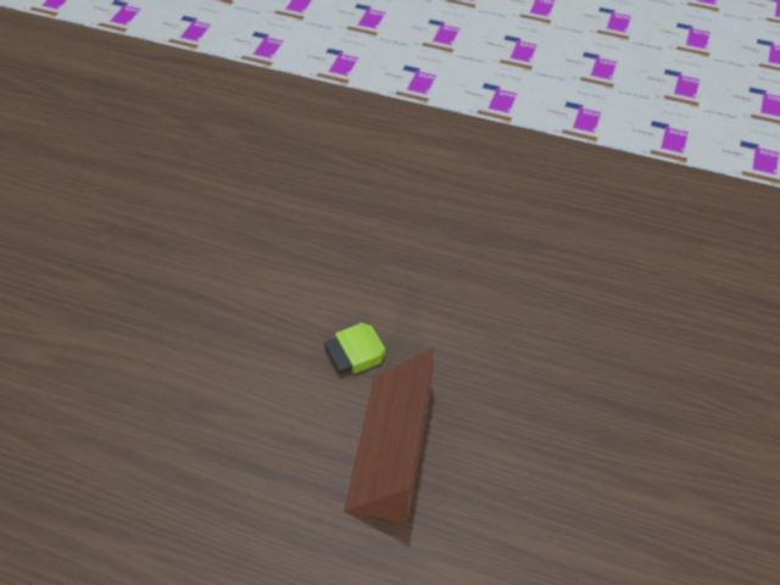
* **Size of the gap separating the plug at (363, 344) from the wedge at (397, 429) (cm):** 0.9 cm
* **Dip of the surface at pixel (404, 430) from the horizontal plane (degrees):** 49 deg
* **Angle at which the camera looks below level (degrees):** 52 deg
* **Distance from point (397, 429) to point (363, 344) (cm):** 9.8 cm
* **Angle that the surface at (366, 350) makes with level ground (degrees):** 0 deg
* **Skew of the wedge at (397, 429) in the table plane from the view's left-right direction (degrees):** 80 deg
